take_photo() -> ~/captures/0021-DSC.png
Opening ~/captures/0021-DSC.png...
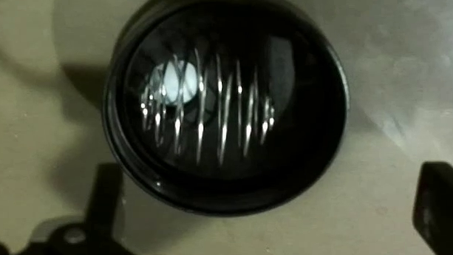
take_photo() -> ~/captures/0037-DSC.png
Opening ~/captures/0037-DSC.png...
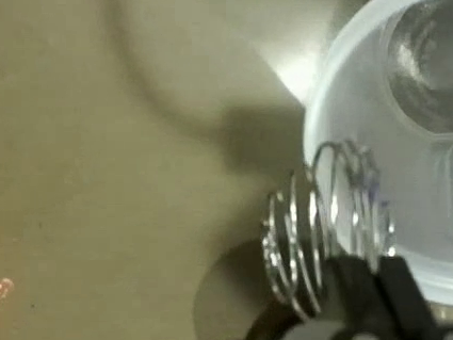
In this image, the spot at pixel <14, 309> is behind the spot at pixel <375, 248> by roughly 9.3 inches.
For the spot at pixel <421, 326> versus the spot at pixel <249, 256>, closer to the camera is the spot at pixel <421, 326>.
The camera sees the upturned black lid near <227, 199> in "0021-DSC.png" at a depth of 9.2 inches.
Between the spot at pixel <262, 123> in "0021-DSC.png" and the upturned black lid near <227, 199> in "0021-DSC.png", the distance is 1.4 inches.
